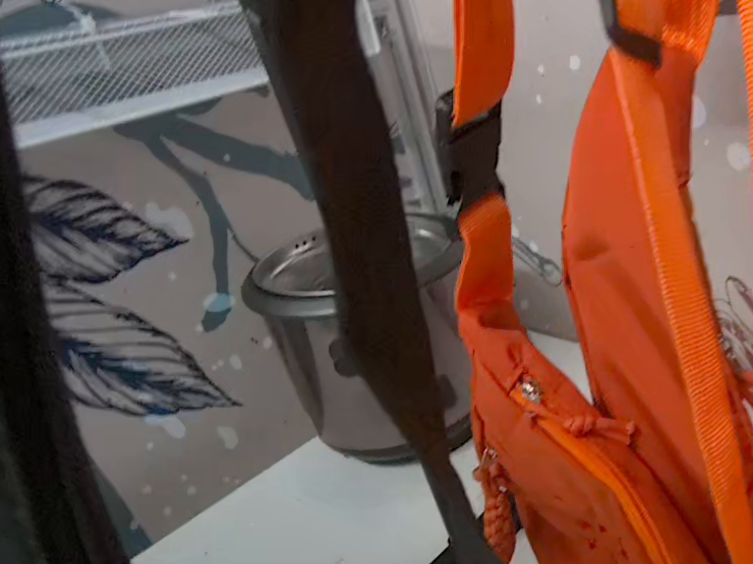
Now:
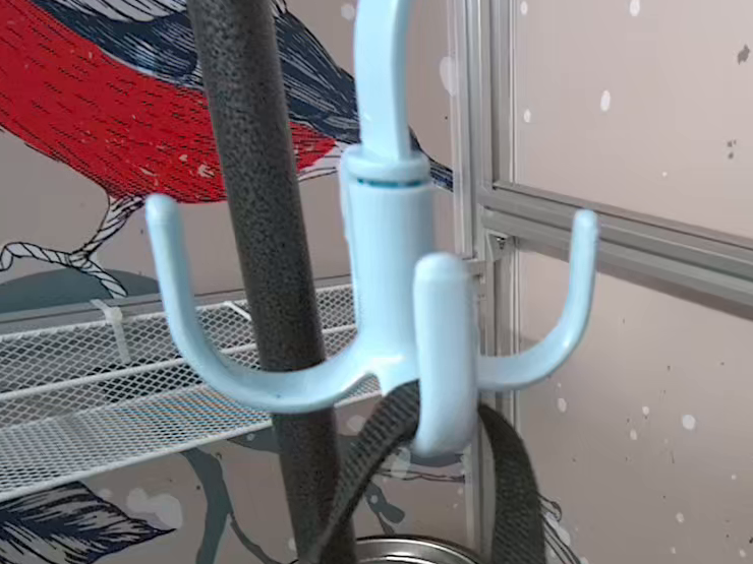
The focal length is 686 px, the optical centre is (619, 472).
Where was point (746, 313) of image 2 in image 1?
out of view
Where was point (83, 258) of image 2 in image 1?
out of view
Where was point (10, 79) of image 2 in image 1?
out of view
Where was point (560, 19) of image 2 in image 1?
out of view
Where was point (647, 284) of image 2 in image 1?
out of view
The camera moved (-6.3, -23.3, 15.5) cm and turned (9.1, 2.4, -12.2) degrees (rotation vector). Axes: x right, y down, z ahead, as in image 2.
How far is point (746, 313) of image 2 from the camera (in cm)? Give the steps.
Match in image 1: out of view, so can't triangulate
Depth by eye: about 51.1 cm
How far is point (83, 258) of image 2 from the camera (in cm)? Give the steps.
Match in image 1: out of view, so can't triangulate
Depth by eye: about 42.9 cm
